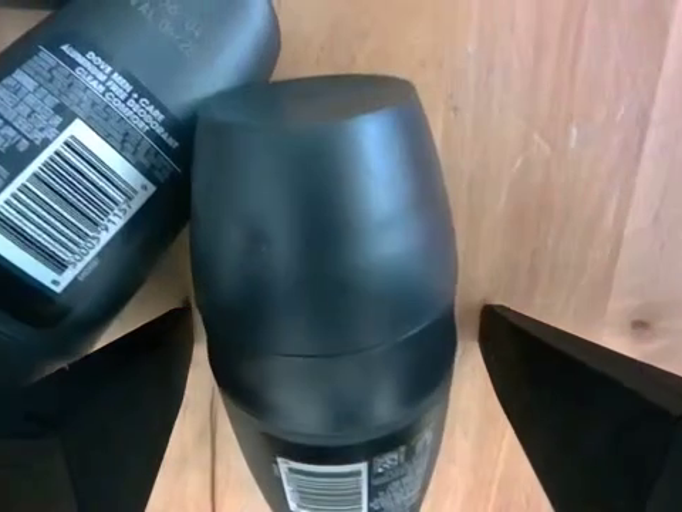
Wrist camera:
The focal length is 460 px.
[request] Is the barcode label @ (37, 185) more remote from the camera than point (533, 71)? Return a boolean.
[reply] False
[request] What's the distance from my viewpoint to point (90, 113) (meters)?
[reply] 0.067 meters
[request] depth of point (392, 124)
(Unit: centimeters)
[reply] 7.0 centimeters
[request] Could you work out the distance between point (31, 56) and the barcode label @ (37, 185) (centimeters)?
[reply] 2.0 centimeters
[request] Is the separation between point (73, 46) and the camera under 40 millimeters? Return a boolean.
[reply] False
